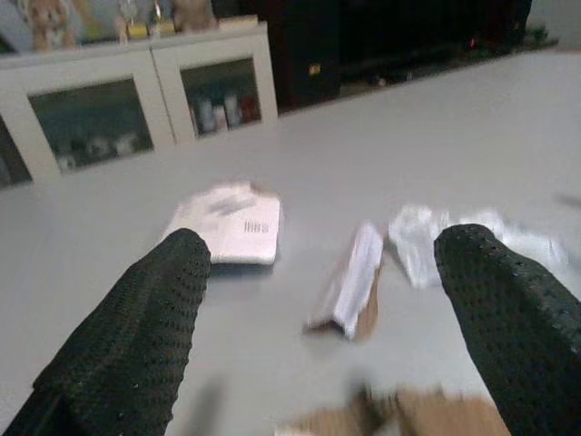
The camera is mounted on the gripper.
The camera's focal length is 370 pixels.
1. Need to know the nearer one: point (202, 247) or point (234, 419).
Closer: point (202, 247)
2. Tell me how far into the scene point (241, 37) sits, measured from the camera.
105.3 cm from the camera.
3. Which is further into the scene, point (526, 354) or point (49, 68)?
Probably point (49, 68).
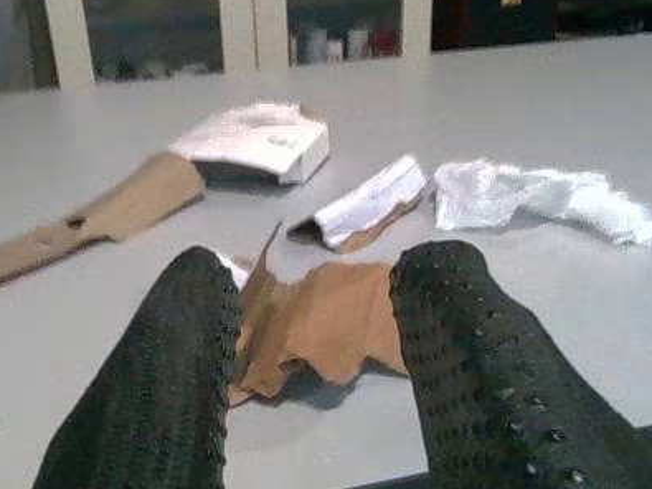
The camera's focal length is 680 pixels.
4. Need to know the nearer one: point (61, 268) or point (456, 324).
Closer: point (456, 324)
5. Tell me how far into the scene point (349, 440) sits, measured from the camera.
23.6 cm from the camera.
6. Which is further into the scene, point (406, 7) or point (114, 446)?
Probably point (406, 7).
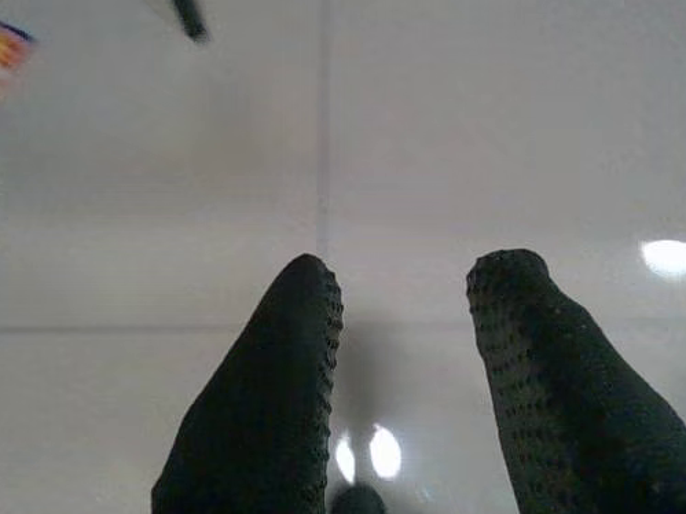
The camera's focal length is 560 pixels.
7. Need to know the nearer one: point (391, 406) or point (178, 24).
Closer: point (391, 406)
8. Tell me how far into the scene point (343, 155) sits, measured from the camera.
74.4 cm from the camera.
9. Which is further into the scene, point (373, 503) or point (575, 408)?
Probably point (373, 503).
